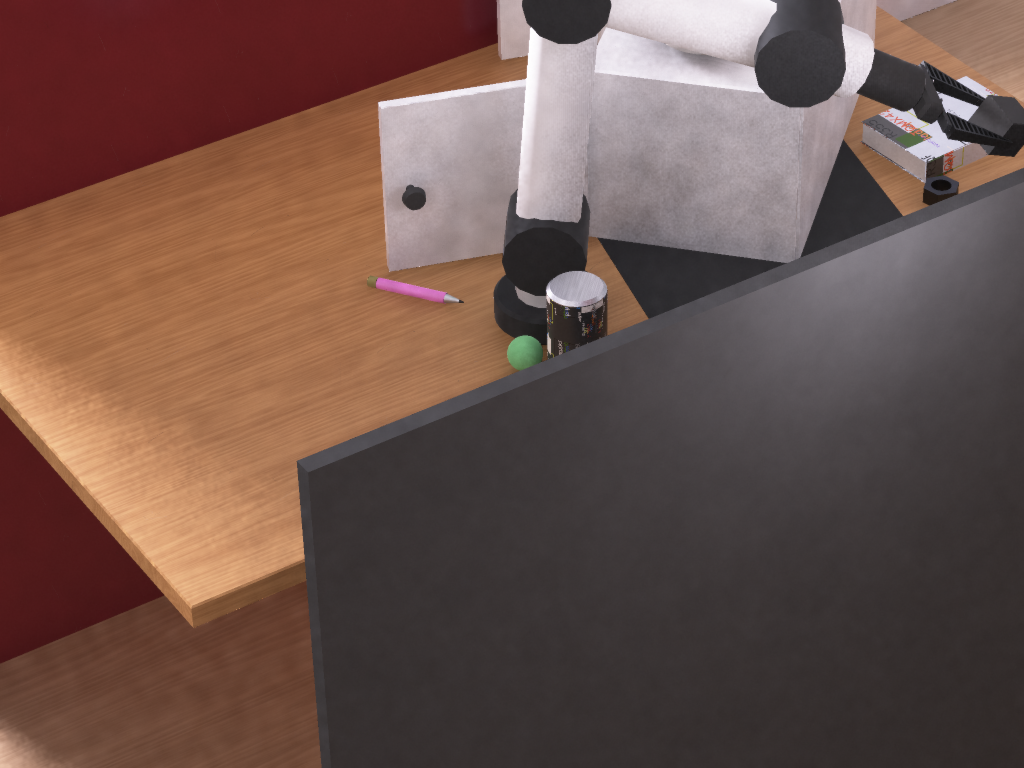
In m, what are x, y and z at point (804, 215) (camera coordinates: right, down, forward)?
(0.337, -0.194, 3.707)

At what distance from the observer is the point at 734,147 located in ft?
11.938

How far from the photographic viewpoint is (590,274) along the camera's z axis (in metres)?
3.490

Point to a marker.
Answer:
(411,290)

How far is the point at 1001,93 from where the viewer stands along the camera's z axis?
400.1 centimetres

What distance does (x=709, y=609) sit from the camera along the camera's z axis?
322.3 centimetres

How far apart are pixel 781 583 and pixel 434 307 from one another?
608 mm

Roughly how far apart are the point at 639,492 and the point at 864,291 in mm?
294

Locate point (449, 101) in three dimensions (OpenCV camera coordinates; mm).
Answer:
(-70, -316, 3599)

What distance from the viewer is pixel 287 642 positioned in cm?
421.0

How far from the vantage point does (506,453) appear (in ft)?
9.661

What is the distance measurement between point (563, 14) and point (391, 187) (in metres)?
0.389

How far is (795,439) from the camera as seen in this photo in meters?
3.164

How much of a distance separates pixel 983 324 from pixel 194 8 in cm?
111.2

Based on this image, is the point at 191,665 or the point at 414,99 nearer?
the point at 414,99

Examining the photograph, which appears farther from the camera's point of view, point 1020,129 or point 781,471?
point 1020,129

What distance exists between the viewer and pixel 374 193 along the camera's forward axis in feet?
12.639

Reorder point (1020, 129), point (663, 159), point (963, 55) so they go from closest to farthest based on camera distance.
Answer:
point (1020, 129) < point (663, 159) < point (963, 55)

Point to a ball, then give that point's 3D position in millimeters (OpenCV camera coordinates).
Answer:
(524, 352), at (14, -35, 3530)
